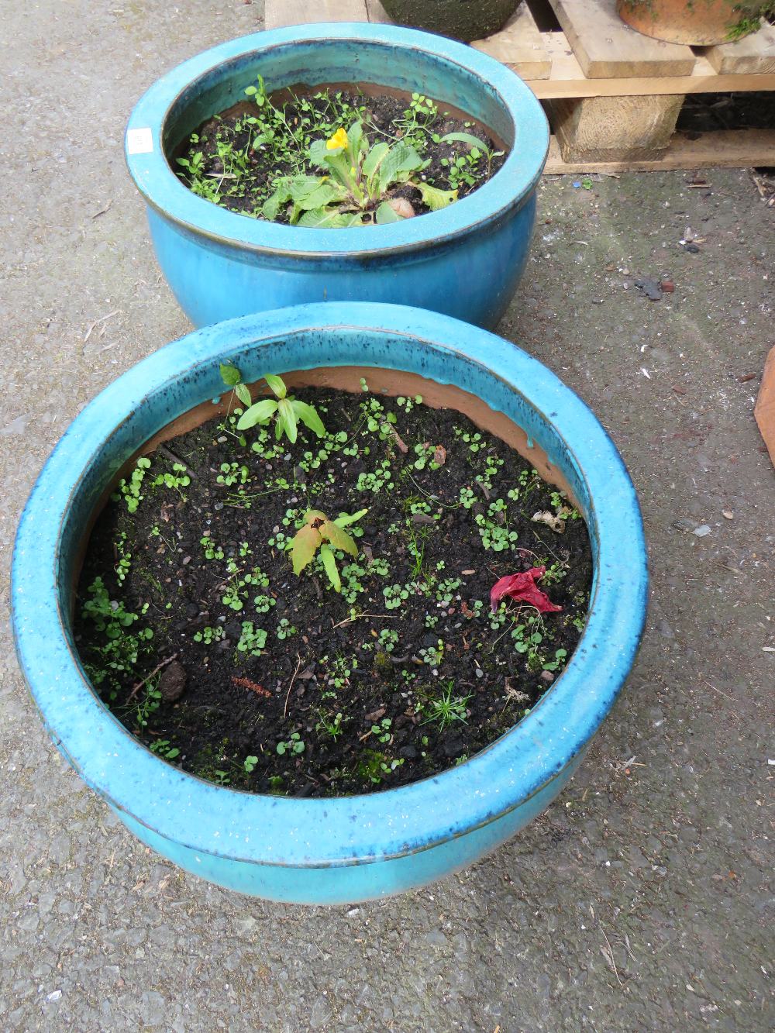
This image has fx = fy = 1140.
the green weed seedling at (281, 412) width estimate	6.3 centimetres
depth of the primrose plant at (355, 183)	117.0 centimetres
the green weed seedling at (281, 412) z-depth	99.7 centimetres
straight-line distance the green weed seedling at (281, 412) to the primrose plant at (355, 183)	31.2 centimetres
